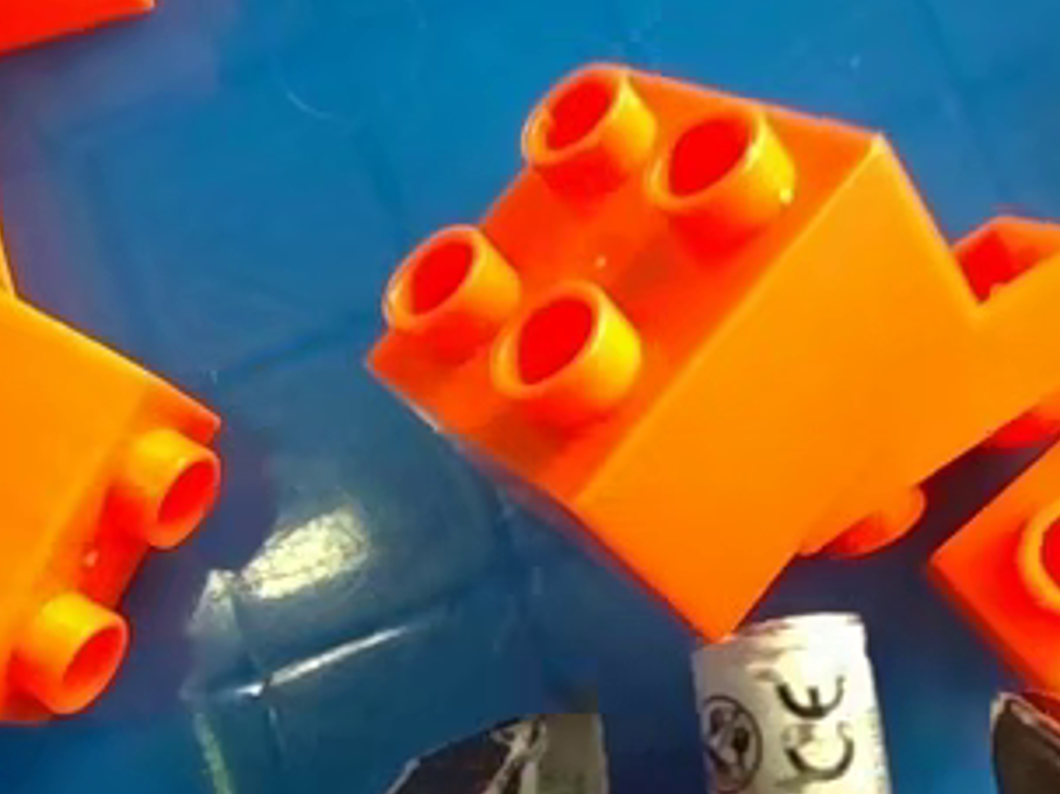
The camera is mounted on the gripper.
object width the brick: 39 millimetres.
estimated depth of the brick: 88 millimetres.
